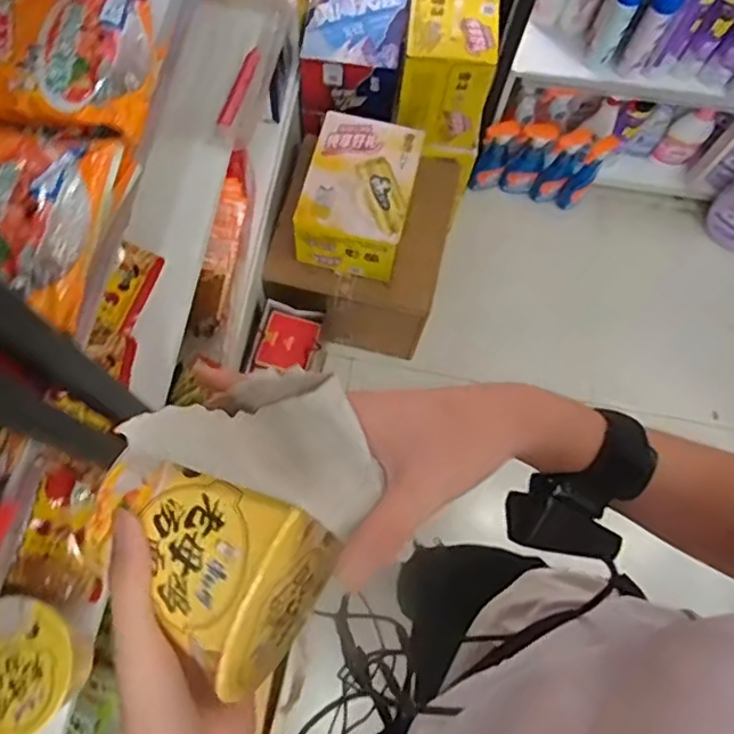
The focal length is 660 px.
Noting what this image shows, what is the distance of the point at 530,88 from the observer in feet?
4.913

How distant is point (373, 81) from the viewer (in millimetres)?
1358

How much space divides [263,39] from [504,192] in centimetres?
93.0

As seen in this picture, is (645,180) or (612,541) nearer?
(612,541)

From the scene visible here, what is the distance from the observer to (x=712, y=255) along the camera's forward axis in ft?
6.114

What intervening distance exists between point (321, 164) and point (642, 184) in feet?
3.248

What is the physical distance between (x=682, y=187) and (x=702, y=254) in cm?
21.9

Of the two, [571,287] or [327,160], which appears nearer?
[327,160]

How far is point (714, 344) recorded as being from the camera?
1.990 metres

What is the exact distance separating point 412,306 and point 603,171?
0.782m

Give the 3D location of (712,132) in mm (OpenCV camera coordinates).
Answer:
(851, -586, 1628)

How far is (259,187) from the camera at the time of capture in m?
1.317

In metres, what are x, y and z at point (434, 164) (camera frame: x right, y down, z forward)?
(0.157, -0.479, 1.511)

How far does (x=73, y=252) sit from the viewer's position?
528mm

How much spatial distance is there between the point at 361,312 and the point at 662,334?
42.91 inches

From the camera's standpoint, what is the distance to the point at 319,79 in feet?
4.508

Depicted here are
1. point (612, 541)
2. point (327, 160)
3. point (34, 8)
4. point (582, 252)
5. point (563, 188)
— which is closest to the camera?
point (612, 541)

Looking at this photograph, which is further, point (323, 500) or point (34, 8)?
point (34, 8)

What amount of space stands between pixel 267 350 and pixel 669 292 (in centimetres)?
124.9

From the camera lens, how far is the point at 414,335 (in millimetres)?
1490

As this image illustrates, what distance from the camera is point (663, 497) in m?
0.436

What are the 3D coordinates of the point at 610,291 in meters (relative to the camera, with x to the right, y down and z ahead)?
(0.721, -0.236, 1.993)

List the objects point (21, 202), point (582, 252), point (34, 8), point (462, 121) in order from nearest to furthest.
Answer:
point (21, 202), point (34, 8), point (462, 121), point (582, 252)
